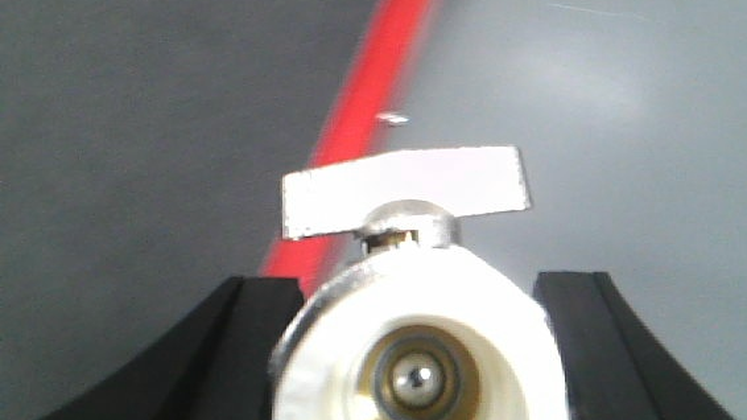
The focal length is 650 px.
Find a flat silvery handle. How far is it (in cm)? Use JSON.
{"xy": [405, 192], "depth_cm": 12.7}
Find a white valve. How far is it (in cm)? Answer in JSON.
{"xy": [420, 373], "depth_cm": 10.2}
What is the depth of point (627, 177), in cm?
142.7
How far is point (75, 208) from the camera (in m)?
0.481
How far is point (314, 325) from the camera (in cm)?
9.7
